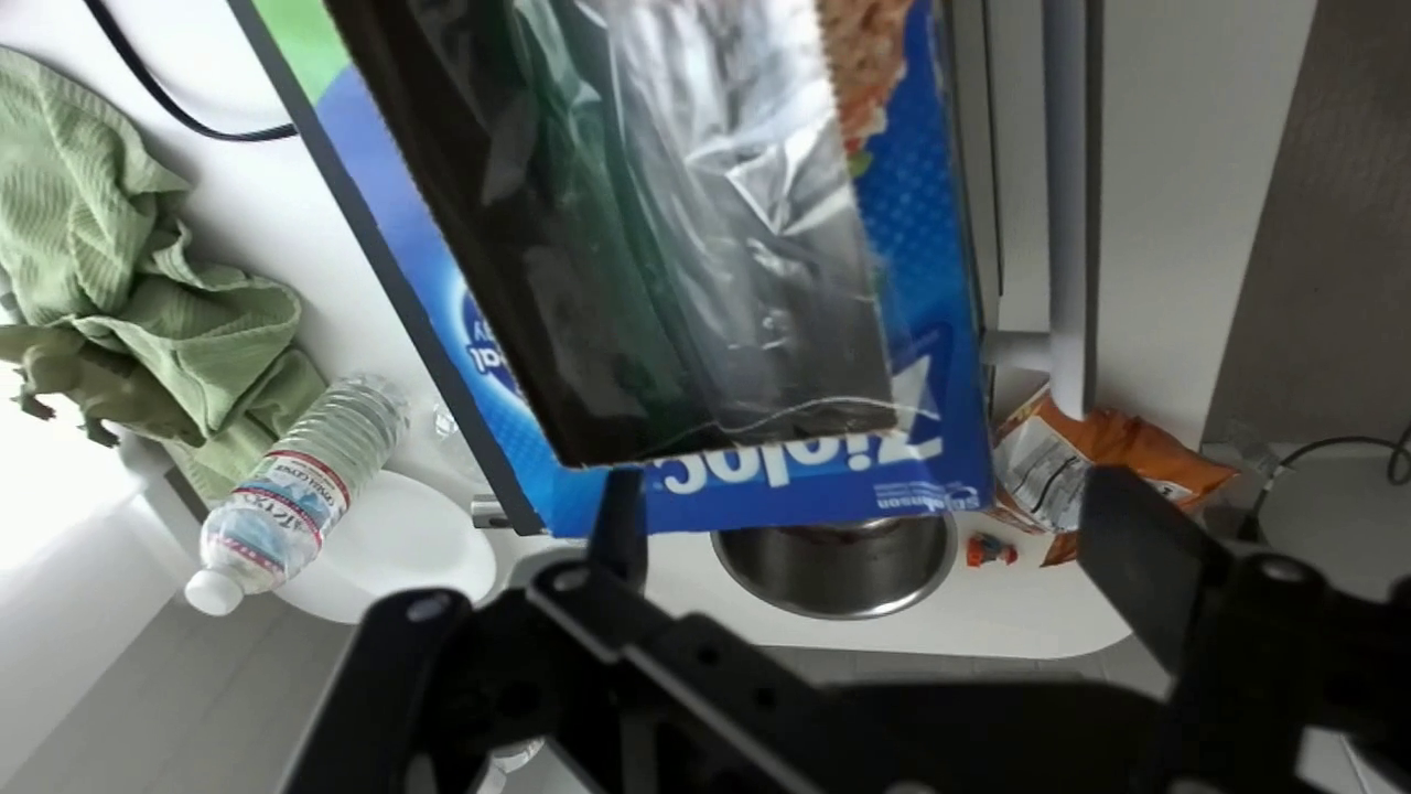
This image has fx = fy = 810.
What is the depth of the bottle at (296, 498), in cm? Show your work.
Physical span ≈ 19.4 cm
Opposite edges: (196, 607), (397, 389)
Span in pixels = sqrt((397 - 196)^2 + (607 - 389)^2) = 297 px
Depth = focal length * physical span / span in pixels = 810 * 19.4 / 297 = 52.9 cm
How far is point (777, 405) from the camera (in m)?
0.20
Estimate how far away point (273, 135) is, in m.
0.47
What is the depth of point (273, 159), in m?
0.49
